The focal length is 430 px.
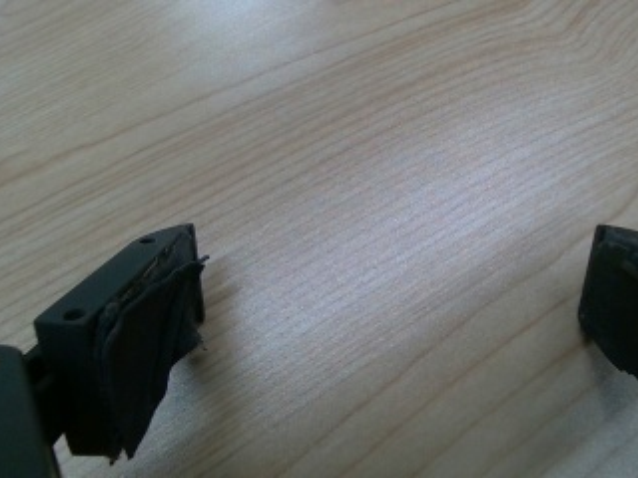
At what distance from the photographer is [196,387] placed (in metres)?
0.09

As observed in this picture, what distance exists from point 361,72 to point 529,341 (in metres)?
0.08

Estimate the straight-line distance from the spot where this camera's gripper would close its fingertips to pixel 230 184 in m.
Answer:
0.04

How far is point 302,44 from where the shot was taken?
0.415 feet

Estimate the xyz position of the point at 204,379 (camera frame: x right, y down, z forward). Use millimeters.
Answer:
(-24, 30, 95)

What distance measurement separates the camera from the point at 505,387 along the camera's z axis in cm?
8.9

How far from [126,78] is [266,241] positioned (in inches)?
2.59

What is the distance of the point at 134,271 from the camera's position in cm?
7.0

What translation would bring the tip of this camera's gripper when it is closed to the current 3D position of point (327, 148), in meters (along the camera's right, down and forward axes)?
(-0.015, -0.026, 0.003)

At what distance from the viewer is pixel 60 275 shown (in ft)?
0.35

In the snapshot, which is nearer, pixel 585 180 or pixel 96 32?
pixel 585 180

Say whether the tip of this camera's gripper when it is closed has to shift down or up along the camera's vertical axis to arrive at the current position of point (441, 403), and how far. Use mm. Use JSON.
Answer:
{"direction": "down", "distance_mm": 33}

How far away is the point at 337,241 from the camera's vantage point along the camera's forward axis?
0.10m

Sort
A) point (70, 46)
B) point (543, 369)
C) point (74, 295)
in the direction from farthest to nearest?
point (70, 46) → point (543, 369) → point (74, 295)

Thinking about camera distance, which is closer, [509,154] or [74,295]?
[74,295]

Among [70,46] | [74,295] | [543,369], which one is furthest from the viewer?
[70,46]

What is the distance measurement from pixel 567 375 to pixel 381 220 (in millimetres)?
53

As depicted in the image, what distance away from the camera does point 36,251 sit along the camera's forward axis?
10.8 cm

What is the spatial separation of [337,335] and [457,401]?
0.094 ft

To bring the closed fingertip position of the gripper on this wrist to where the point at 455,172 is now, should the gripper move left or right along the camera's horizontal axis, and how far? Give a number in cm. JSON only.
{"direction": "right", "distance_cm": 1.8}

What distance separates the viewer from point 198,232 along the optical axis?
0.352ft

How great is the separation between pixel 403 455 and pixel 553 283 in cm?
5.1

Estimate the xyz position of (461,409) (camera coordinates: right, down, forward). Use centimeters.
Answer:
(3.0, 3.6, 8.8)

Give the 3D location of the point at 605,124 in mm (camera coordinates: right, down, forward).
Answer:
(77, -31, 110)

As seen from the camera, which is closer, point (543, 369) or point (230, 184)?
point (543, 369)

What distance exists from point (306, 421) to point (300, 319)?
2.1 cm

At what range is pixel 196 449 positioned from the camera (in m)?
0.09
